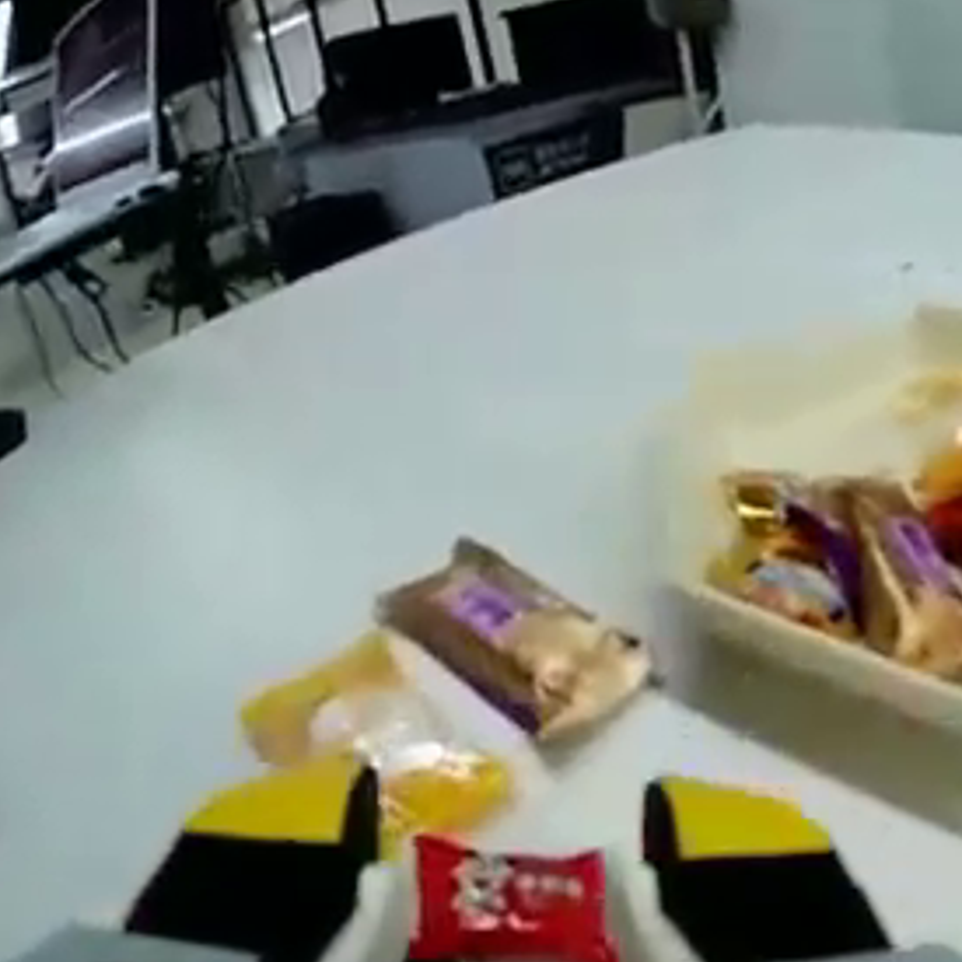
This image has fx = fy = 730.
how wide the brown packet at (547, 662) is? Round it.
Around 3 centimeters
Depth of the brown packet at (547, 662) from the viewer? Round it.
Around 18 centimeters
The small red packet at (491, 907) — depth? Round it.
Around 13 centimeters
